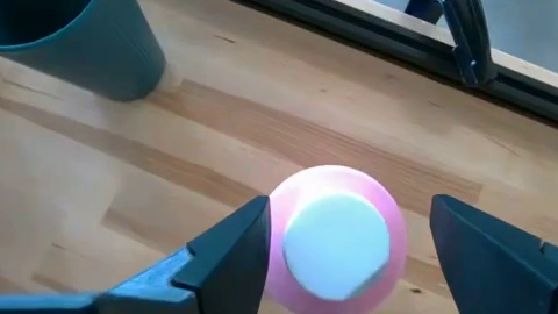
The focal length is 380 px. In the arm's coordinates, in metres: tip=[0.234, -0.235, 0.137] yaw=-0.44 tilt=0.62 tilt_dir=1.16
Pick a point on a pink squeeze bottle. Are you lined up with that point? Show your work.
Pink squeeze bottle: pixel (333, 240)
Where the gripper would land if lowered vertically: (358, 207)
Gap right in the picture ≈ -0.008 m
Gap up in the picture ≈ -0.009 m
Picture right, in the arm's axes = (cos(yaw), sin(yaw)) = (cos(-0.44), sin(-0.44)) = (0.905, -0.426)
Picture up, in the arm's axes = (-sin(yaw), cos(yaw)) = (0.426, 0.905)
Move = gap right · picture right + gap up · picture up = -0.008 · (0.905, -0.426) + (-0.009) · (0.426, 0.905) = (-0.011, -0.005) m
New position = tip + move = (0.234, -0.235) + (-0.011, -0.005) = (0.223, -0.240) m
Distance to move = √((-0.011)² + (-0.005)²) = 0.012 m
Lined up (within 0.02 m)? 0.012 < 0.02, so yes
